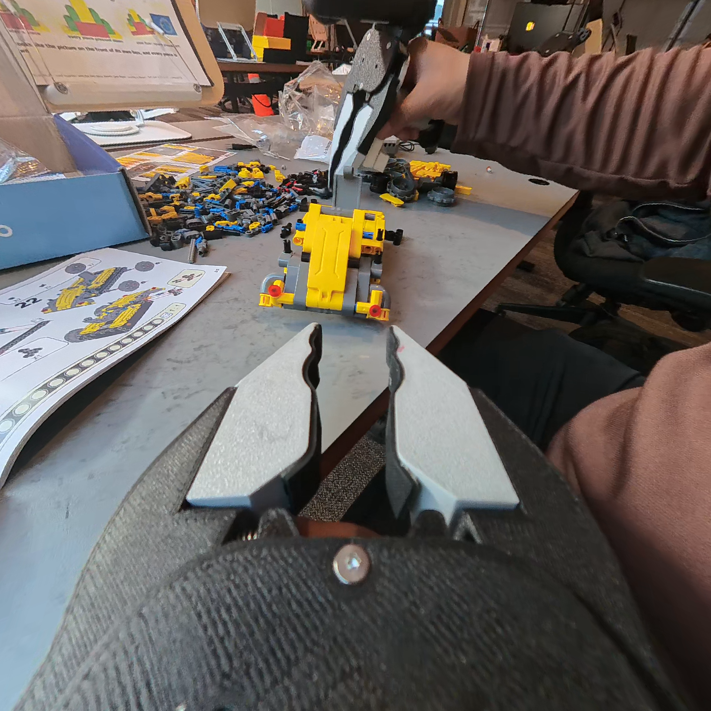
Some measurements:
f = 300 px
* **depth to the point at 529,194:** 469 mm
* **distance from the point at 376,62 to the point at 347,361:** 326 mm
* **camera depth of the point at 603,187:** 327 mm
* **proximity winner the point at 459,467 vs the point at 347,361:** the point at 459,467
